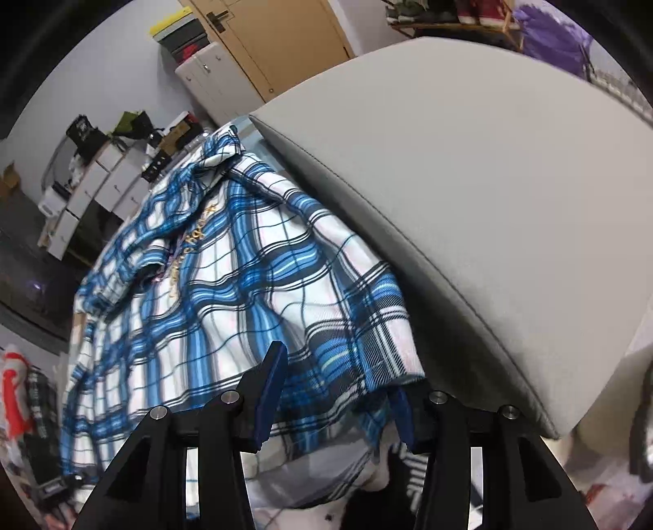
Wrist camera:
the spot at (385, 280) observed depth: 0.120 metres.
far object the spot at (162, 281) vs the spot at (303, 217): The spot at (162, 281).
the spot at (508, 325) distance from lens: 0.073 metres.
